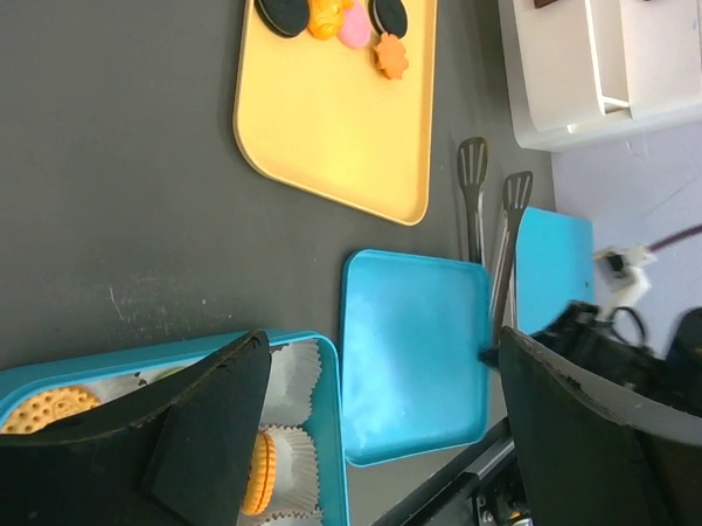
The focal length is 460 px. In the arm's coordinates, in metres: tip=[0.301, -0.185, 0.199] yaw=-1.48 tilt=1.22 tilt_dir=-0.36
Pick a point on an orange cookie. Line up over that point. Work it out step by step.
Orange cookie: at (261, 482)
Where the gripper would land: (160, 342)
Error right in the picture ~ 0.054 m
Error up in the picture ~ -0.083 m
Picture right, in the arm's axes = (cos(yaw), sin(yaw)) = (cos(-1.48), sin(-1.48)) = (0.091, -0.996)
Picture up, in the arm's axes = (-sin(yaw), cos(yaw)) = (0.996, 0.091)
Move = error right * picture right + error up * picture up = 0.054 * (0.091, -0.996) + (-0.083) * (0.996, 0.091) = (-0.078, -0.061) m
New position = tip + move = (0.301, -0.185) + (-0.078, -0.061) = (0.223, -0.246) m
Length of the move = sqrt((-0.078)**2 + (-0.061)**2) = 0.099 m
Lined up before the move (within 0.02 m)? 0.099 >= 0.02, so no
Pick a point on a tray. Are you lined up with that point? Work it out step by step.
Tray: at (331, 129)
Where the gripper would land: (160, 342)
Error right in the picture ~ 0.130 m
Error up in the picture ~ 0.177 m
Picture right, in the arm's axes = (cos(yaw), sin(yaw)) = (cos(-1.48), sin(-1.48)) = (0.091, -0.996)
Picture up, in the arm's axes = (-sin(yaw), cos(yaw)) = (0.996, 0.091)
Move = error right * picture right + error up * picture up = 0.130 * (0.091, -0.996) + 0.177 * (0.996, 0.091) = (0.188, -0.113) m
New position = tip + move = (0.301, -0.185) + (0.188, -0.113) = (0.489, -0.298) m
Length of the move = sqrt(0.188**2 + (-0.113)**2) = 0.219 m
Lined up (within 0.02 m)? 0.219 >= 0.02, so no
